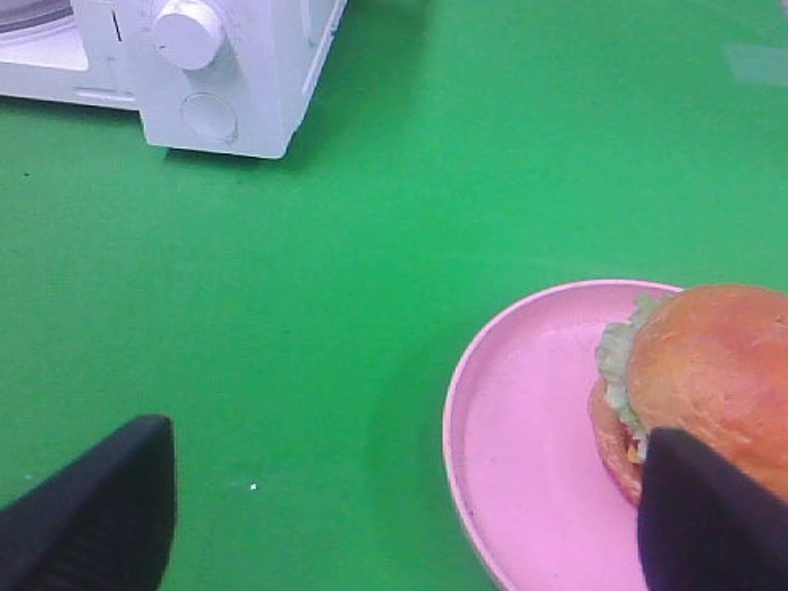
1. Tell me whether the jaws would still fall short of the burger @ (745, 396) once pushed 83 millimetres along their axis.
yes
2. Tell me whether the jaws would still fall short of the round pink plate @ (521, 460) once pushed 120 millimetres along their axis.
yes
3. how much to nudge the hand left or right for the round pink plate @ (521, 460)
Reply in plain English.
The sideways correction needed to align the end effector with the round pink plate @ (521, 460) is 2.2 inches right.
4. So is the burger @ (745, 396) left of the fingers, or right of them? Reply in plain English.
For alignment with the burger @ (745, 396), the direction of travel is right.
